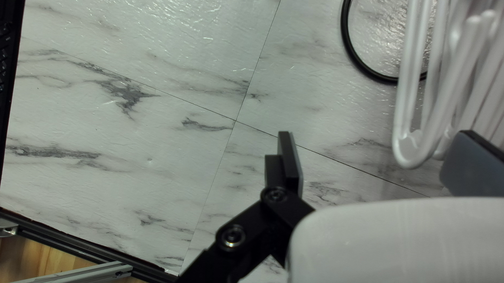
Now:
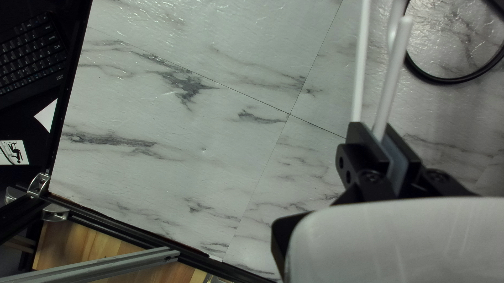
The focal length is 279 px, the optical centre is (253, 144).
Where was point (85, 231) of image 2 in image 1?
[39, 246]
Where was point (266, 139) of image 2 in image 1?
[213, 147]
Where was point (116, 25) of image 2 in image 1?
[50, 33]
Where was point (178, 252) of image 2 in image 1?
[130, 267]
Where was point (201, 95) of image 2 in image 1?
[142, 104]
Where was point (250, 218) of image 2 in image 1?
[203, 230]
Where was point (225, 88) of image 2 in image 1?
[166, 95]
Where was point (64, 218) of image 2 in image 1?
[14, 233]
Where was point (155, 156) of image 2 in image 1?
[101, 168]
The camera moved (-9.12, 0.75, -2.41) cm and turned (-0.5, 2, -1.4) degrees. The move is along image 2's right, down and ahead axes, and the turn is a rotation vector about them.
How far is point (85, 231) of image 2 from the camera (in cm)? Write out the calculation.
Same point in image 1: (39, 246)
Lens distortion: small
With the camera's turn undone = (39, 246) rotated by (0.5, -2, 1.4) degrees = (21, 241)
Shift in x = 21 - 85 = -64 px
Pixels from centre = 21 - 253 = -232 px
Depth = (focal length · move right - pixels from centre · move ahead) / shift = (279 · (-9.12) - (-232) · (-2.41)) / (-64) = (-2544.48 - 559.12) / (-64) = -3103.6 / (-64) = 48.5 cm
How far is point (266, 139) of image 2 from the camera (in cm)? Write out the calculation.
Same point in image 1: (213, 147)
Lens distortion: small
With the camera's turn undone = (213, 147) rotated by (0.5, -2, 1.4) degrees = (203, 143)
Shift in x = 203 - 266 = -63 px
Pixels from centre = 203 - 253 = -50 px
Depth = (focal length · move right - pixels from centre · move ahead) / shift = (279 · (-9.12) - (-50) · (-2.41)) / (-63) = (-2544.48 - 120.5) / (-63) = -2664.98 / (-63) = 42.3 cm
